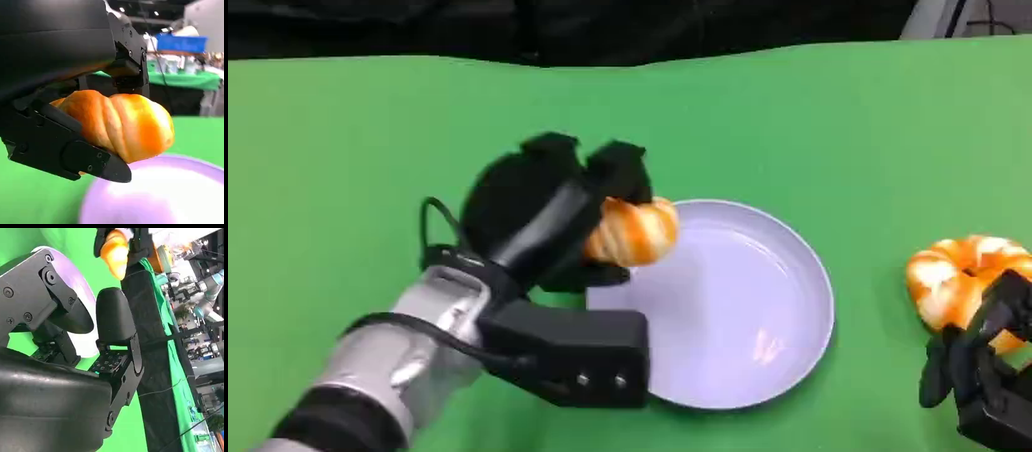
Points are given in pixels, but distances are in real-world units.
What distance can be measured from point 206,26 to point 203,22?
55 millimetres

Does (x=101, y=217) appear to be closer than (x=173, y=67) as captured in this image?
Yes

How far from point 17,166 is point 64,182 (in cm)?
8.3

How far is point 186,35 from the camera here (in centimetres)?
88.6

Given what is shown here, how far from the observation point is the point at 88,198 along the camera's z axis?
0.180 meters

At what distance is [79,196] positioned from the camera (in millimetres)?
219

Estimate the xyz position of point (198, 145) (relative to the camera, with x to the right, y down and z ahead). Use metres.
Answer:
(0.170, 0.066, 0.355)

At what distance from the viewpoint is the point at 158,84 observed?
794 mm

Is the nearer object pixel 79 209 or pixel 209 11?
pixel 79 209

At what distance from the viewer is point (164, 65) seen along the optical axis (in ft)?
2.661

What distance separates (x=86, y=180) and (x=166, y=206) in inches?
4.22

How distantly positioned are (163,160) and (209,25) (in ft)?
4.006

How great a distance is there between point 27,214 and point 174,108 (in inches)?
29.43

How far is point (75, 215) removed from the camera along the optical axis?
0.631ft

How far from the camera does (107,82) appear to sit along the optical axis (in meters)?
0.764

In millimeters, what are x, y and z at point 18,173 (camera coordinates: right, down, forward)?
(-129, 85, 255)

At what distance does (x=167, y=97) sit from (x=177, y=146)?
0.495 metres

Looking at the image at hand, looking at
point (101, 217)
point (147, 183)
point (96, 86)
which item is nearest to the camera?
point (101, 217)

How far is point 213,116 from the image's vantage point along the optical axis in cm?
84.9

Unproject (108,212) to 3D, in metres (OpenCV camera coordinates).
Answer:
(-0.003, 0.101, 0.183)

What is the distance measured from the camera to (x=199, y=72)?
84.6 cm

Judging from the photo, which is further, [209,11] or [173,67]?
[209,11]

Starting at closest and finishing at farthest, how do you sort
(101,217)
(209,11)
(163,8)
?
1. (101,217)
2. (209,11)
3. (163,8)
